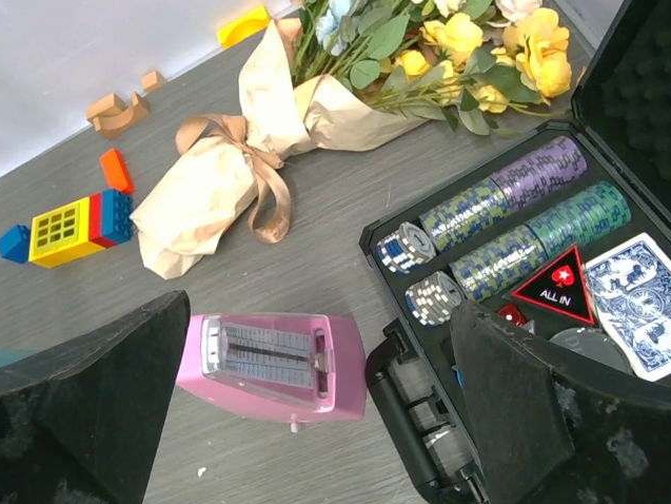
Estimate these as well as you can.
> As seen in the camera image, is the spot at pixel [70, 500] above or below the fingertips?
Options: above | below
below
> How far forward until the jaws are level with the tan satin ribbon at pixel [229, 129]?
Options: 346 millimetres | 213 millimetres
346 millimetres
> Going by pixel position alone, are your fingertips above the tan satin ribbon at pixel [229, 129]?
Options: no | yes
no
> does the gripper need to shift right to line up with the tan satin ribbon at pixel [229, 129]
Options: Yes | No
No
